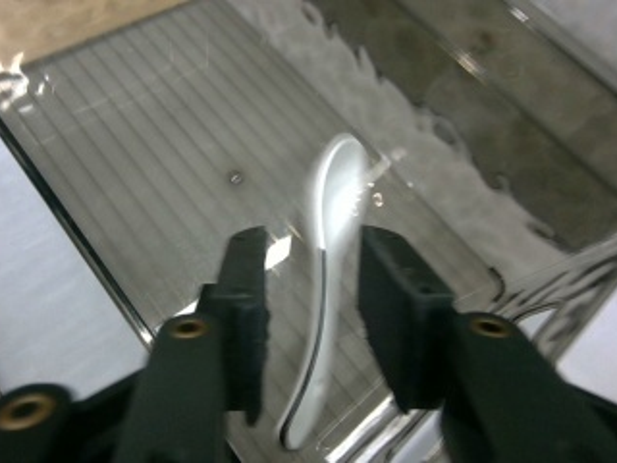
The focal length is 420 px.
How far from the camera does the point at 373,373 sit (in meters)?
0.184

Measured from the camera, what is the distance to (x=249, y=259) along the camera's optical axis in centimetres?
9.0

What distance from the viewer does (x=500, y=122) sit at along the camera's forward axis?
6.59 inches

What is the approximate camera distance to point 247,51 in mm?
244

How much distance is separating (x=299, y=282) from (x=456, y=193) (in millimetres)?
87

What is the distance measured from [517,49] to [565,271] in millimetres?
98

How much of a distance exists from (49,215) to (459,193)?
19.2 cm

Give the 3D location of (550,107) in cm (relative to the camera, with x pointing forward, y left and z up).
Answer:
(19.1, -10.6, 5.5)

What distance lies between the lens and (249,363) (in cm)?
7.6

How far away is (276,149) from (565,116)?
133mm

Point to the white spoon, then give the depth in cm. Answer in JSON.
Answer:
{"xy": [332, 251], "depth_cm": 20.3}

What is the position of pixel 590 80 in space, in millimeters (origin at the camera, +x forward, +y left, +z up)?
(176, -114, 61)

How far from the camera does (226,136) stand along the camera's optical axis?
21.7cm

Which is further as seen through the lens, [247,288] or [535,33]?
[535,33]

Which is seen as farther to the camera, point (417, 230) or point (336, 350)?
point (417, 230)

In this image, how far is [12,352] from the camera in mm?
158

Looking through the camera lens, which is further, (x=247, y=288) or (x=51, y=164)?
(x=51, y=164)

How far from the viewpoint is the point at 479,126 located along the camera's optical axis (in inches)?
6.92
